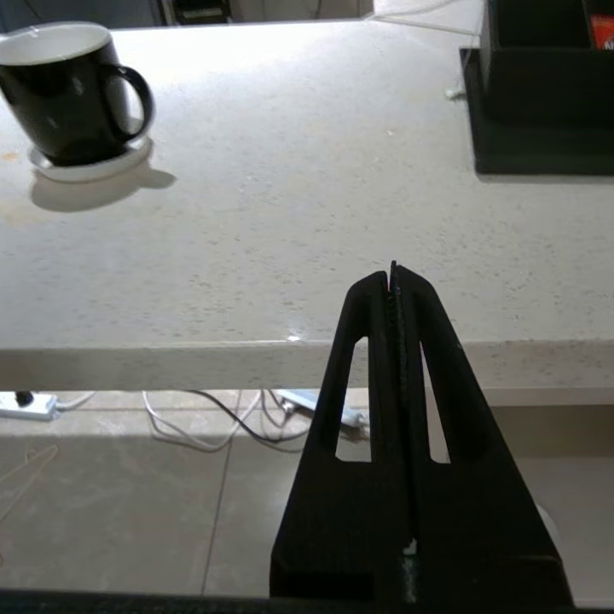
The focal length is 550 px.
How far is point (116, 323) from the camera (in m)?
0.32
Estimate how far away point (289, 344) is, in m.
0.30
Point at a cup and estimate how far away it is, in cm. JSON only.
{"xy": [53, 62], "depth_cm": 37.8}
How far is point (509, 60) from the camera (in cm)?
45.2
